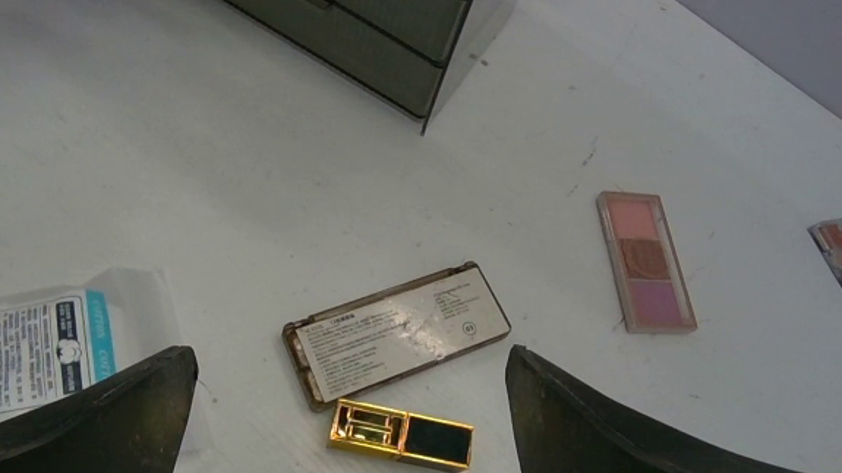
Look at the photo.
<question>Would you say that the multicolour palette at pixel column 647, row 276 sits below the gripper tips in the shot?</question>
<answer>No</answer>
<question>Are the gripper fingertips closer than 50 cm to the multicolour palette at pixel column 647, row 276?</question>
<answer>Yes</answer>
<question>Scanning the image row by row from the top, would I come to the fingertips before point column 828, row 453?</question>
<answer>Yes</answer>
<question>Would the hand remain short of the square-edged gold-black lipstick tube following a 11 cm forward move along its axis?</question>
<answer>No</answer>
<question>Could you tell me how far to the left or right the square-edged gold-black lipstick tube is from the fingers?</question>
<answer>Right 0.3 cm</answer>
